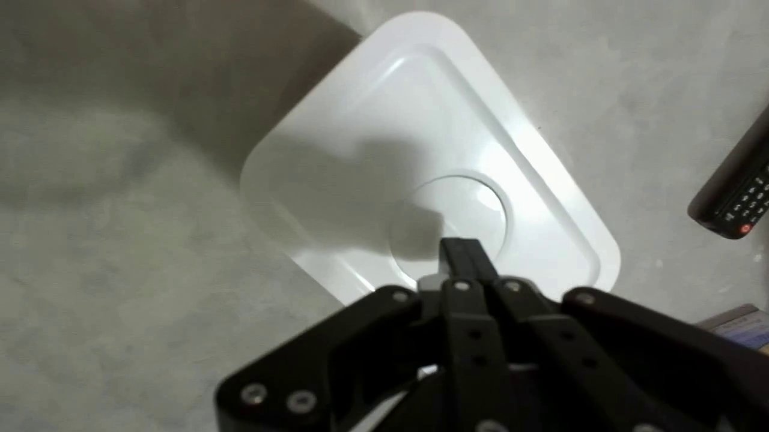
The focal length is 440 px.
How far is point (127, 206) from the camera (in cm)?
31.7
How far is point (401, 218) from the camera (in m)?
0.178
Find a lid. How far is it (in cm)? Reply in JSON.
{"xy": [407, 159], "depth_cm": 16.9}
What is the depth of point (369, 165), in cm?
16.8
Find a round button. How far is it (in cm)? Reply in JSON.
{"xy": [452, 207], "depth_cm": 17.9}
